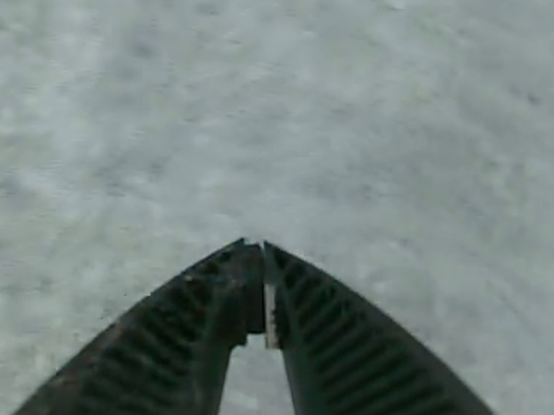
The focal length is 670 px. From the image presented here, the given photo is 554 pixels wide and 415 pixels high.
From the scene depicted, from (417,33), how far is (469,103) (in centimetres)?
4.1

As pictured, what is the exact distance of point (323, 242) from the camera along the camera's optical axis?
28.3 cm

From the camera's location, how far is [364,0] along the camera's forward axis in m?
0.288

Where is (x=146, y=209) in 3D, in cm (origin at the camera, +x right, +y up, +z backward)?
(-5.0, -0.1, -26.2)

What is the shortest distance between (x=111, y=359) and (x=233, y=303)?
26mm

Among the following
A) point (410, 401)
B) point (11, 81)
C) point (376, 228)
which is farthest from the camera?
point (376, 228)

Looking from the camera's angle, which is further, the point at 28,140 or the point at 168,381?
the point at 28,140

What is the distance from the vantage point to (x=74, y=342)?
0.255 metres

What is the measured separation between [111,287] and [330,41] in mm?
135

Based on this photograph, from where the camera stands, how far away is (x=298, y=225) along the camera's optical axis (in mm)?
280

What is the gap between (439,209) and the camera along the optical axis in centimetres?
29.9

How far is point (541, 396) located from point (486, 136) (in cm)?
12.6

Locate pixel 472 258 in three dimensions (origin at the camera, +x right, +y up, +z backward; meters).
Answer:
(0.089, -0.023, -0.305)

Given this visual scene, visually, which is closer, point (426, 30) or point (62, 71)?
point (62, 71)

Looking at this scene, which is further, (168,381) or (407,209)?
(407,209)

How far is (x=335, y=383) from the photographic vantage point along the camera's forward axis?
0.097 metres

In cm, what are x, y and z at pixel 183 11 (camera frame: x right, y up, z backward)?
(-3.7, 7.9, -26.6)

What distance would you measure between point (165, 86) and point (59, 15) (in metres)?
0.047

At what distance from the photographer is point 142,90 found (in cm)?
26.2

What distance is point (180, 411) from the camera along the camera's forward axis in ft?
0.301

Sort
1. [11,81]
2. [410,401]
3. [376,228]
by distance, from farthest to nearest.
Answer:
[376,228] → [11,81] → [410,401]

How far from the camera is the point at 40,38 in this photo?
252 mm

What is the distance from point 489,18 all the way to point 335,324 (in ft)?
0.794
